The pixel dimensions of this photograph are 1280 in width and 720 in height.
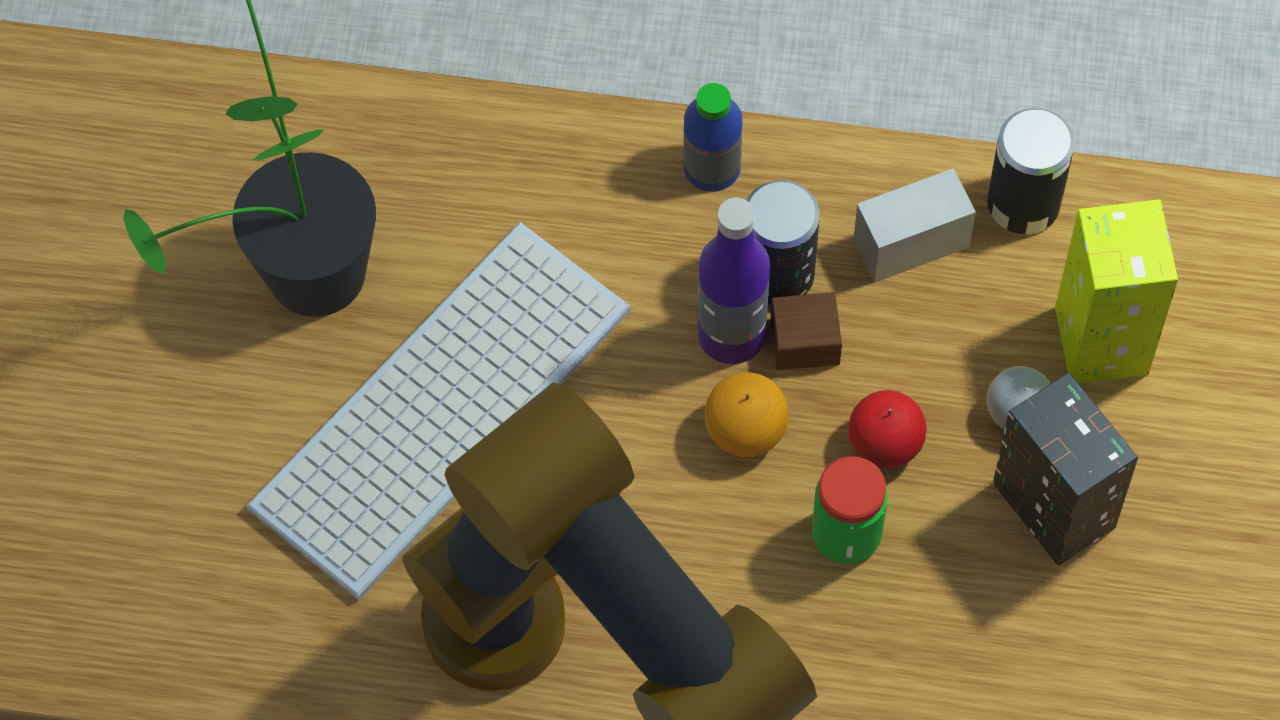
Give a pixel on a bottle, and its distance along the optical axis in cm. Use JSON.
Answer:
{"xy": [733, 287], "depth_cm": 280.4}

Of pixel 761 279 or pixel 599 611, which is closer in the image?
pixel 599 611

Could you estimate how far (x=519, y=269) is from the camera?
9.705 ft

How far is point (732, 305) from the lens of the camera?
282.8 centimetres

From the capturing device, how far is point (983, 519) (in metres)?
2.872

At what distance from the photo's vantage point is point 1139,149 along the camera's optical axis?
12.423ft

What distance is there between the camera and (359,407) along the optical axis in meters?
2.904

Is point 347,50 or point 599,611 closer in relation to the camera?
point 599,611

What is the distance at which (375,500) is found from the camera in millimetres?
2870

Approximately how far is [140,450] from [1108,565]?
0.844 m

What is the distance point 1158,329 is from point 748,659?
610 mm

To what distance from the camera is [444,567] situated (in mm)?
2650

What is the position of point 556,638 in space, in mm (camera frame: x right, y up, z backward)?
(-70, -234, -2797)

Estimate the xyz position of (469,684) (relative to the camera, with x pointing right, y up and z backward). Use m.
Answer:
(-0.143, -0.273, -2.803)

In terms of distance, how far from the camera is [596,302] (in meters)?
2.944

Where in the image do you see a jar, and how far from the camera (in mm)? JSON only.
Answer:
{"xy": [849, 510], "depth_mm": 2764}

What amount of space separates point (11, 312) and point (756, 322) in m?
0.665

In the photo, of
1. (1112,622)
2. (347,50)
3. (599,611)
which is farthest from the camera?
(347,50)

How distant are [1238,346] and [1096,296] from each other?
23.3 centimetres
